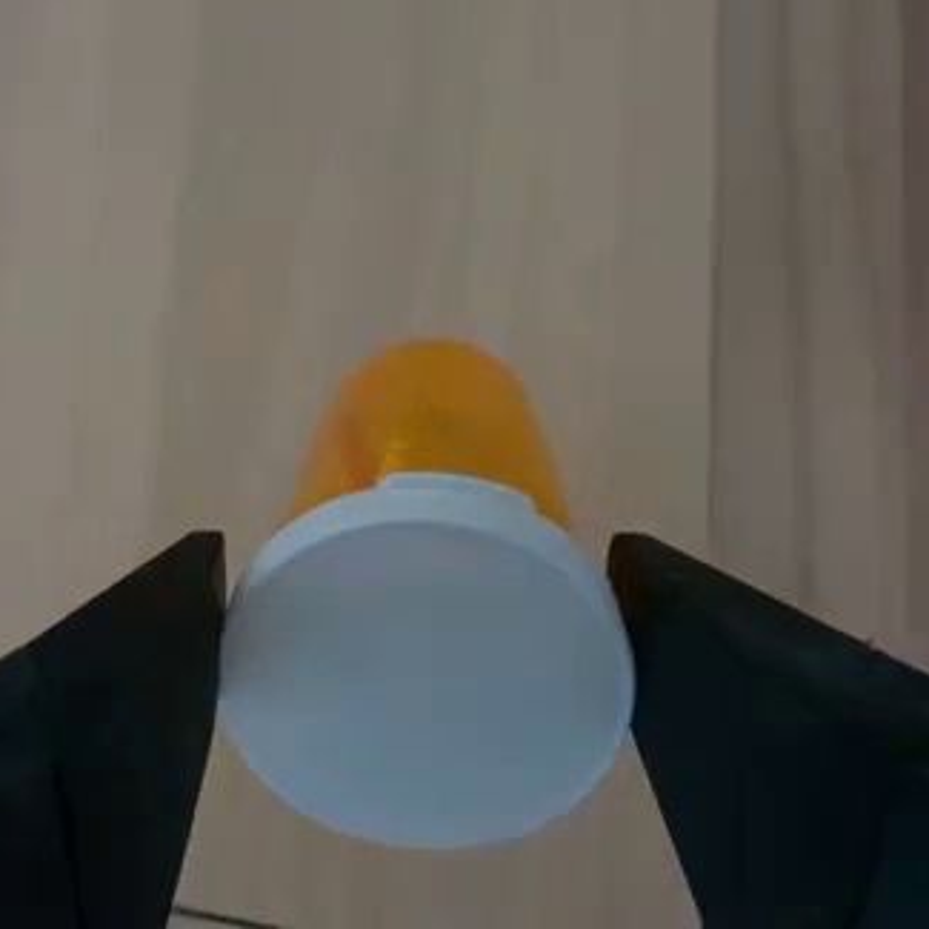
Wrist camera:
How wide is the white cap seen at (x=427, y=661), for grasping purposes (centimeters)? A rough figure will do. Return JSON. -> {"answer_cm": 4}
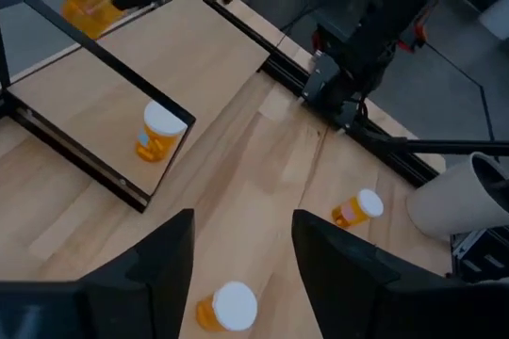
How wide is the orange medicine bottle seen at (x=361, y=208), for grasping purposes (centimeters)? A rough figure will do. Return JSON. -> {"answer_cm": 4}
